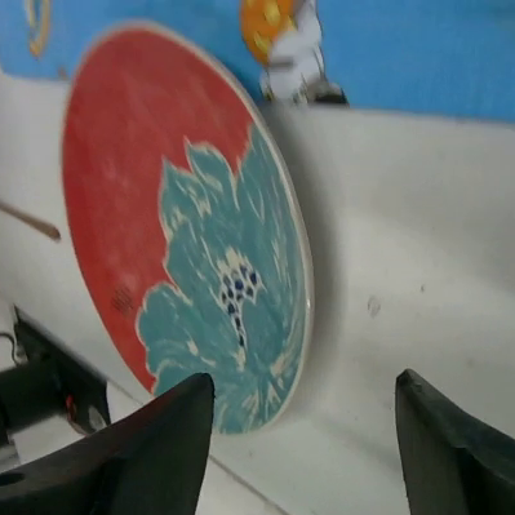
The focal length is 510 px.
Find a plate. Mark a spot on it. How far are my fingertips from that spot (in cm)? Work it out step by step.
Where the fingertips would meet: at (303, 379), depth ≈ 14.9 cm
Plate: at (187, 226), depth ≈ 27.0 cm
Forward = object depth − fingertip depth = 27.0 − 14.9 = 12.1 cm
Right of the fingertips ≈ -6.5 cm
Down from the fingertips ≈ -6.5 cm
Straight-line distance = √(forward² + right² + down²) = √(12.1² + (-6.5)² + (-6.5)²) = 15.2 cm
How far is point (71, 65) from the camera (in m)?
0.316
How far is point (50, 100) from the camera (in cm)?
35.1
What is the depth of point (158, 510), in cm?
9.9
